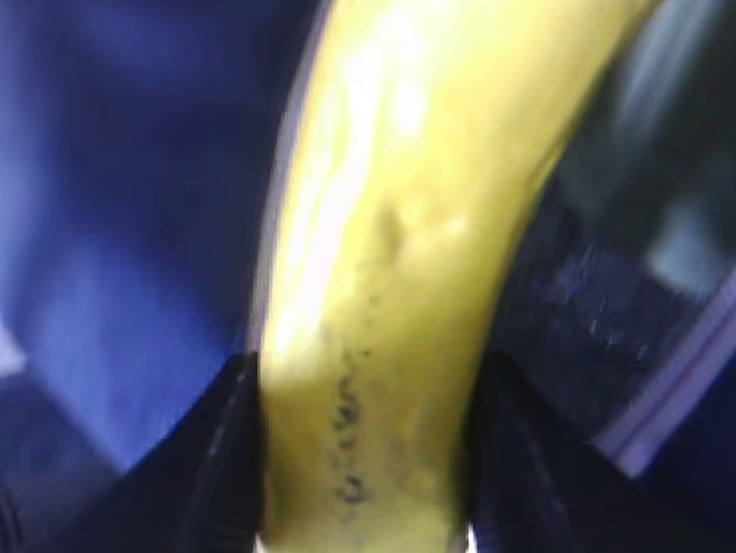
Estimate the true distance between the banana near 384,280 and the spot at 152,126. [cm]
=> ~6.0 centimeters
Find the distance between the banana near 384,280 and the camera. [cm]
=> ~8.7 centimeters
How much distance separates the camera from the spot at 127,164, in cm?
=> ~12.6 centimeters
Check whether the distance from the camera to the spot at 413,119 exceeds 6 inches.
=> No
